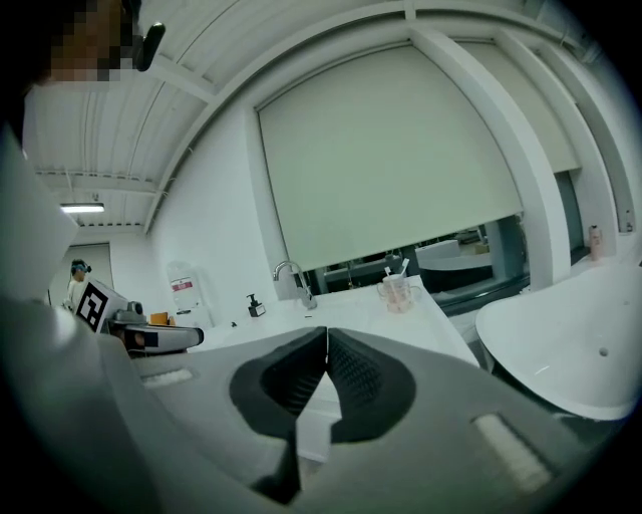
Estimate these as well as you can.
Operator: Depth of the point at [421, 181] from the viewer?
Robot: 71.0 cm
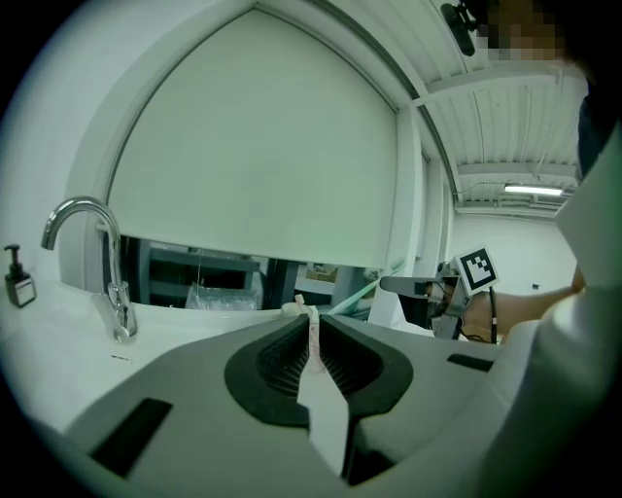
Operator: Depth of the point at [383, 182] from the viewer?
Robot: 99.0 cm
